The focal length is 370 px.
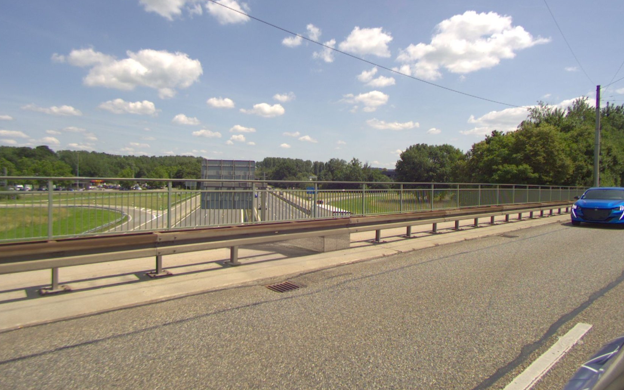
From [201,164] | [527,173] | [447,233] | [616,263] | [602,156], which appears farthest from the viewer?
[602,156]

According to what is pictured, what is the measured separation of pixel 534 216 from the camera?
16349mm

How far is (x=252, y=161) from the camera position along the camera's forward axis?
33.3 m

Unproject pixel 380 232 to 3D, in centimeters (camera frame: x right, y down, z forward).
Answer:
(163, 88, 910)

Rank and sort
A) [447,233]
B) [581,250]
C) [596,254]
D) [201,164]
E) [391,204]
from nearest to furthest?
[596,254], [581,250], [447,233], [391,204], [201,164]

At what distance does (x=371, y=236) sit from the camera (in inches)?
380

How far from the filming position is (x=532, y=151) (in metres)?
38.6

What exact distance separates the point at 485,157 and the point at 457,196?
2656 cm

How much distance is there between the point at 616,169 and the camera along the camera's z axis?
48.2m

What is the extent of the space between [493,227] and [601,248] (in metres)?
3.46

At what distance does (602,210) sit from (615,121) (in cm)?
7997

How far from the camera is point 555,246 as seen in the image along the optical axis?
30.2 ft

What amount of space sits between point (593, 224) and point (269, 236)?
13.6 meters

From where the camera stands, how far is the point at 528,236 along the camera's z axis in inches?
434

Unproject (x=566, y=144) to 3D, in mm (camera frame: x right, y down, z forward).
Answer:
(30122, -5805, 45299)

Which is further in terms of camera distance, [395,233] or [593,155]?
[593,155]

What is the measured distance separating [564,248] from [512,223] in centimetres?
445

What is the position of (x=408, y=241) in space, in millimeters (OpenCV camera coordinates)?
(2292, 1072, 9027)

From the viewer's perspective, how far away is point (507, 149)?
4042 centimetres

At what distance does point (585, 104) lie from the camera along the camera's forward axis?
69441 mm

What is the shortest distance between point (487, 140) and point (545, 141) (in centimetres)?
1085

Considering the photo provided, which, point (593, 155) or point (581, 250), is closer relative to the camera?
point (581, 250)

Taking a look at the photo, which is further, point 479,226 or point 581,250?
point 479,226
